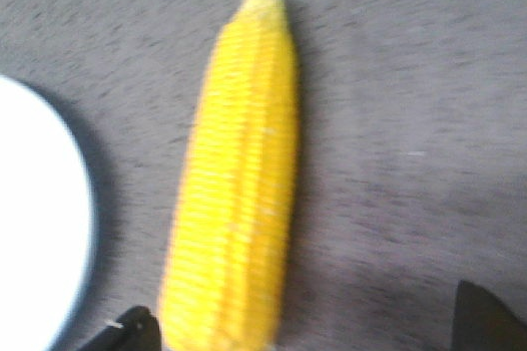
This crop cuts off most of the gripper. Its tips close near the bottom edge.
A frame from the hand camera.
Q1. how far the corn at x=219, y=301 from gripper fingers
A1. 0.079 m

Q2. The plate at x=39, y=221 within 0.3 m of the fingers' ends? Write 1 for yes and 0 for no.
A2. 1

